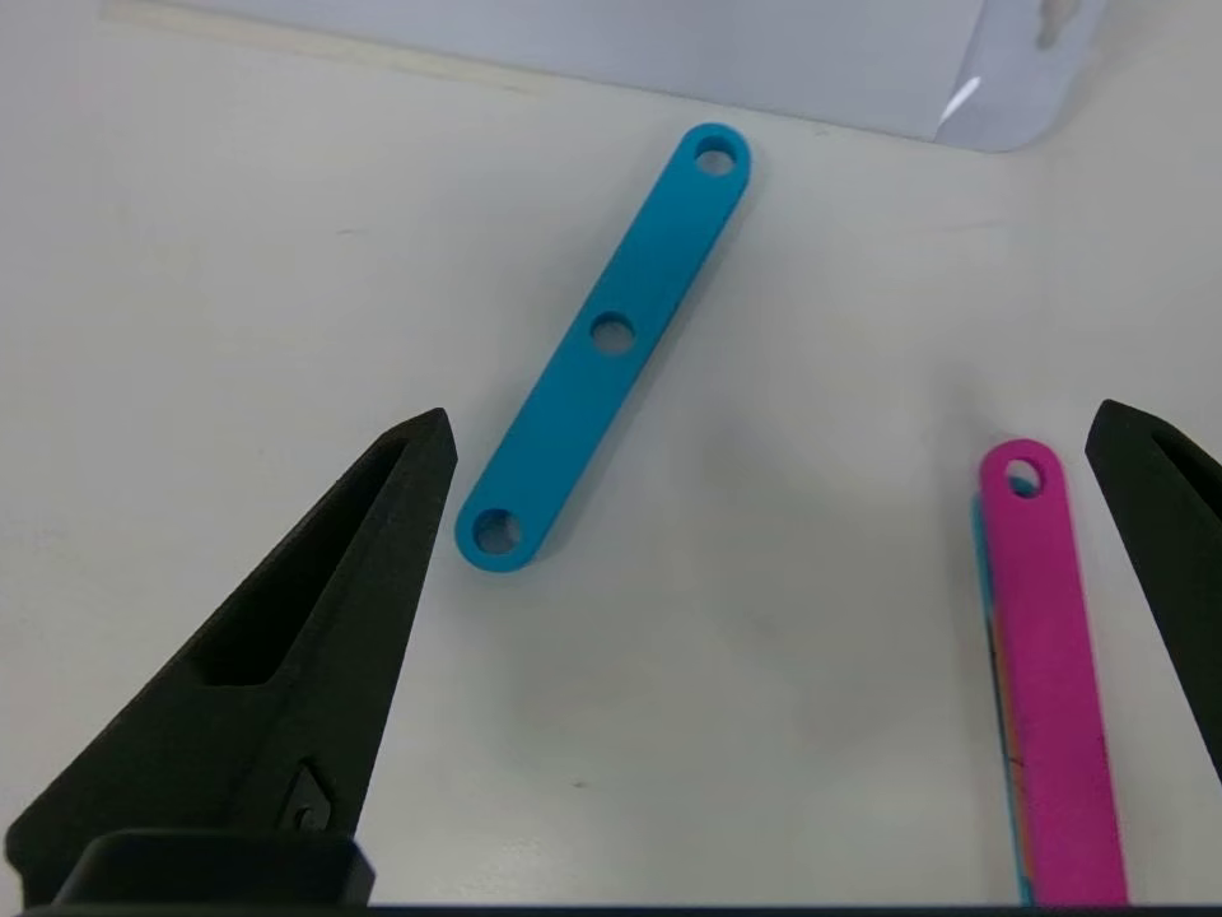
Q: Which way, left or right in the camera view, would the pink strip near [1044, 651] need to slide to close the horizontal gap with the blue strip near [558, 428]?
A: left
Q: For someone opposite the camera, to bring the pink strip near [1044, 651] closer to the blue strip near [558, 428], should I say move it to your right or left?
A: right
